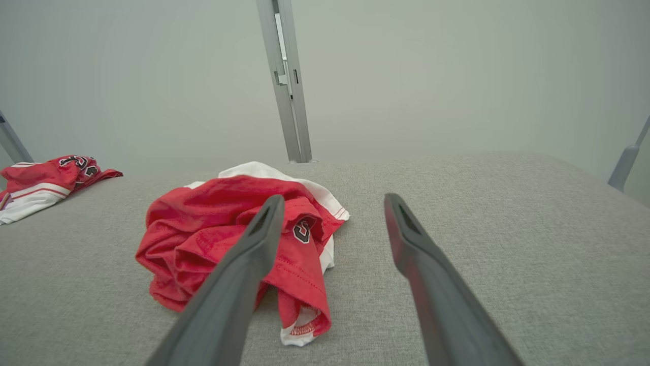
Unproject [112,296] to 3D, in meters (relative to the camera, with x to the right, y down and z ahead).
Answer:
(-0.207, 0.111, 0.236)

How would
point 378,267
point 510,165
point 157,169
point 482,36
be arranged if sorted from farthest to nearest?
point 157,169, point 482,36, point 510,165, point 378,267

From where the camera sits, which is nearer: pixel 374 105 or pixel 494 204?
pixel 494 204

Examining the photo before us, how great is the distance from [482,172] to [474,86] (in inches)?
15.27

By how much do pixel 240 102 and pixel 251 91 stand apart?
47 mm

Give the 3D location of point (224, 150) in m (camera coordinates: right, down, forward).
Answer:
(-0.322, -0.102, 0.792)

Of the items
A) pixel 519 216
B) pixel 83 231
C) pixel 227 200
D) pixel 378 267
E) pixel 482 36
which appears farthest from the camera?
pixel 482 36

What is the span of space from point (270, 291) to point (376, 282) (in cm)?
9.6

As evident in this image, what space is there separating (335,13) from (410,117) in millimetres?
324

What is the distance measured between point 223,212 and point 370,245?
0.488 feet

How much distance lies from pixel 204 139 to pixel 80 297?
0.609 m

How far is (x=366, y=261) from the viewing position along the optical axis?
24.4 cm

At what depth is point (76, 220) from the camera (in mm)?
362

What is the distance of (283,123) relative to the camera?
738 mm

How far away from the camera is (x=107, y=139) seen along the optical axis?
80.4 centimetres

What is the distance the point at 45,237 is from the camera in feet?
1.094

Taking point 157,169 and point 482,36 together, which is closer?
point 482,36

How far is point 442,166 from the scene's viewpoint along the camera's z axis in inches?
15.82

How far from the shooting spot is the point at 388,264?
0.785 ft

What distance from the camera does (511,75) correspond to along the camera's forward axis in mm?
625

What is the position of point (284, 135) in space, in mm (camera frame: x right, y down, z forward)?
(-124, -140, 756)

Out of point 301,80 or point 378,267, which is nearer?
point 378,267

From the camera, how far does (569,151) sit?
70.7 centimetres
